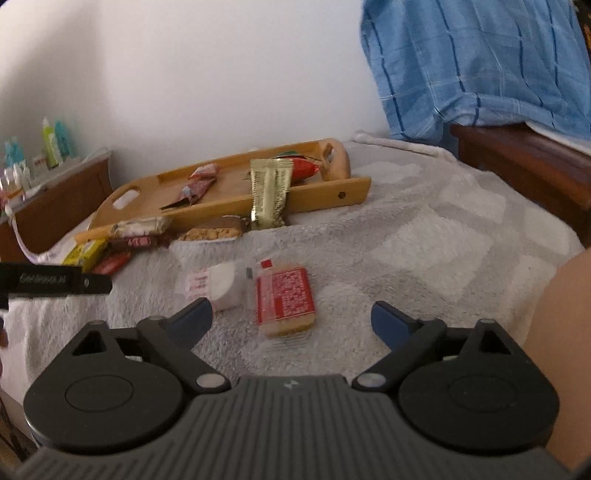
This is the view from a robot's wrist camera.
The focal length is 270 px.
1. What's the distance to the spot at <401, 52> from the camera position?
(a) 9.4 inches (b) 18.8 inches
(b) 18.8 inches
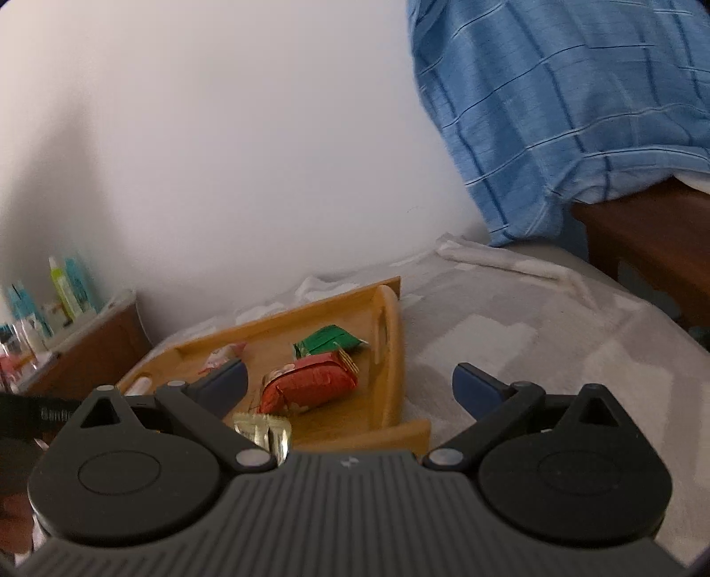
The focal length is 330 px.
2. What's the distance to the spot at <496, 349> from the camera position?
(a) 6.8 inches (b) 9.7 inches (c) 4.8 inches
(b) 9.7 inches
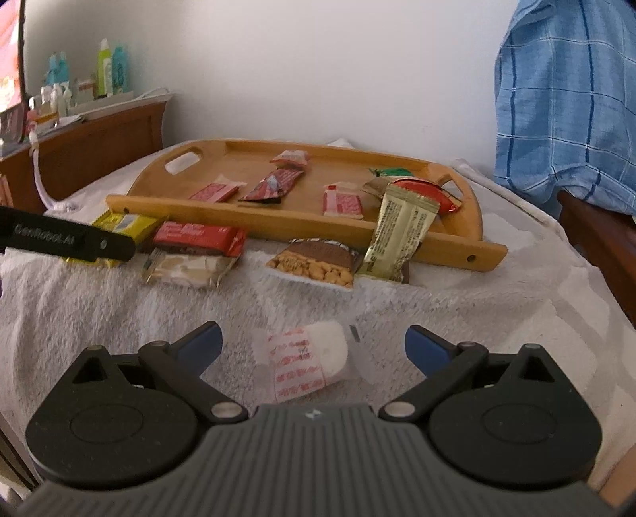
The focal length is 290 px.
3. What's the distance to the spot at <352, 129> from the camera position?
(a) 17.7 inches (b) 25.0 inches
(b) 25.0 inches
